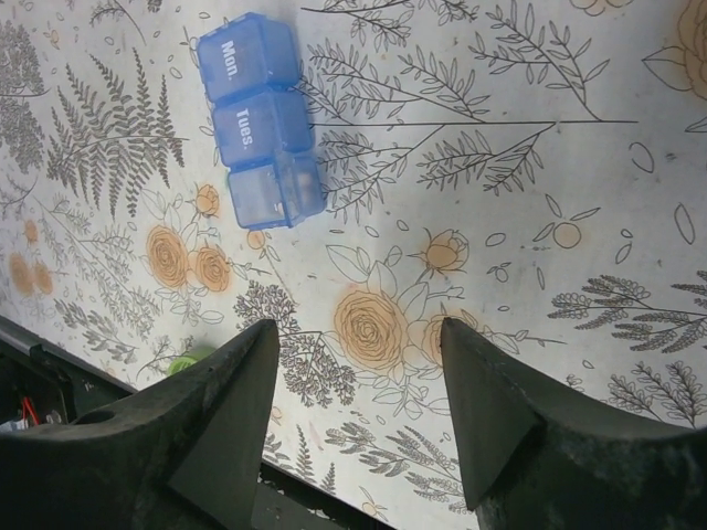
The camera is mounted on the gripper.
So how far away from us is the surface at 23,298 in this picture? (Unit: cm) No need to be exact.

The depth is 43 cm.

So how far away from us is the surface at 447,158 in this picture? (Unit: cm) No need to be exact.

The depth is 18 cm.

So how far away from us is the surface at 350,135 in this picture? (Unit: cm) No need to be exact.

The depth is 21 cm.

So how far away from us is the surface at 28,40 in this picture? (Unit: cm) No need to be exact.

The depth is 32 cm.

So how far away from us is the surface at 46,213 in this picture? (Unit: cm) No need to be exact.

The depth is 37 cm.

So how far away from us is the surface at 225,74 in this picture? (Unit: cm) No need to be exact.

The depth is 20 cm.

